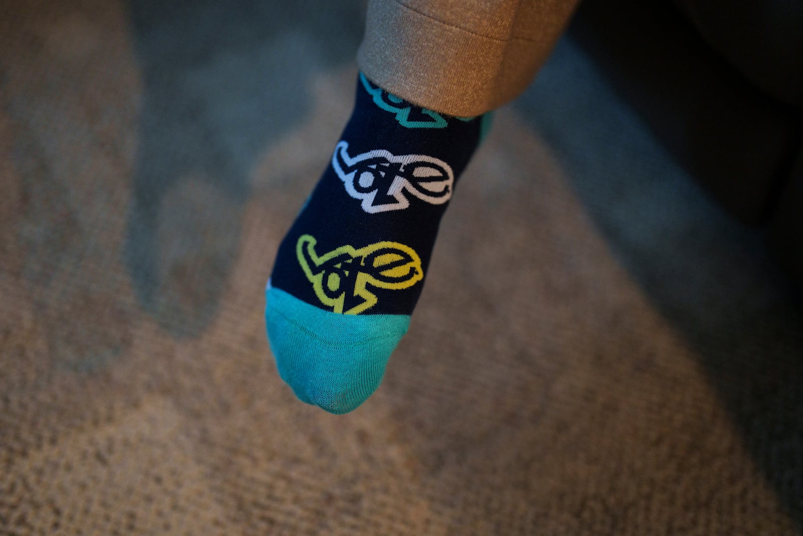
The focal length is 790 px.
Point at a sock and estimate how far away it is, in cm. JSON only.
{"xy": [364, 246], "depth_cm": 48.8}
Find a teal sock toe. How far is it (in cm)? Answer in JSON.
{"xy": [329, 350], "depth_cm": 48.3}
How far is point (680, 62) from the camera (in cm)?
60.2
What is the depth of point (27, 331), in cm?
59.7
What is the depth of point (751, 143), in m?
0.58
